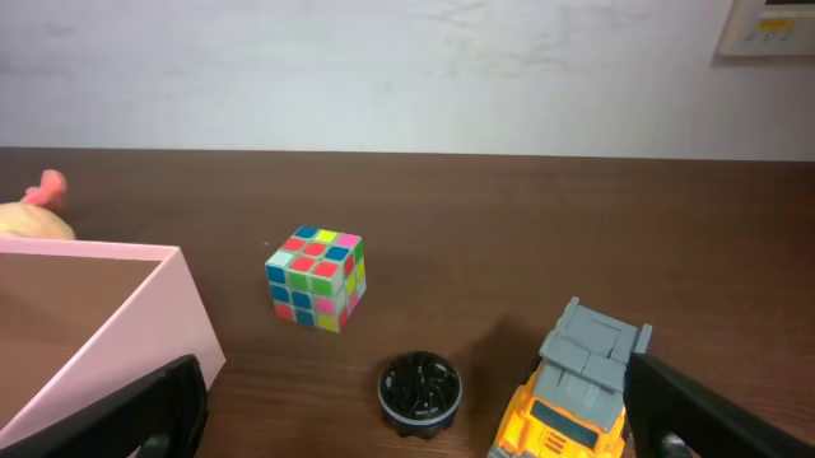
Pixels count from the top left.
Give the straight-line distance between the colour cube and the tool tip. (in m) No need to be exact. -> 0.22 meters.
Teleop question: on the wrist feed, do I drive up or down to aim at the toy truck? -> Down.
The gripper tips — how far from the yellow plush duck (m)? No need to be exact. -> 0.44 meters.
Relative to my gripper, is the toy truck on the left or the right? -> Right.
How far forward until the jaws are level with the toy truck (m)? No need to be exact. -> 0.07 meters.
